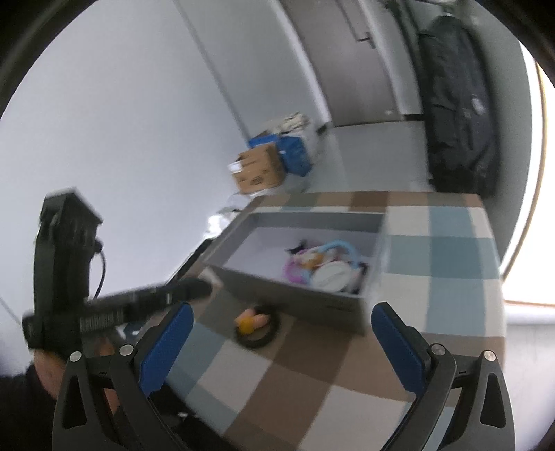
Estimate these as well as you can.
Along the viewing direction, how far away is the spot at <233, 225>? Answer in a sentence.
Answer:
It's about 41.6 cm away.
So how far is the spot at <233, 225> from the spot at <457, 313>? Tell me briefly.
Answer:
Roughly 39.0 cm.
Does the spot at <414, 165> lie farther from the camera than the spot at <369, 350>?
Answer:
yep
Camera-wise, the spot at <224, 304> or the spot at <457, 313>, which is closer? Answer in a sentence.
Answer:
It's the spot at <457, 313>.
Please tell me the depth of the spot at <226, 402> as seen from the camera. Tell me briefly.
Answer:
Somewhere near 15.8 cm.
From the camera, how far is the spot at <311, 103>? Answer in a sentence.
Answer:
The camera is 205.2 cm from the spot at <311, 103>.
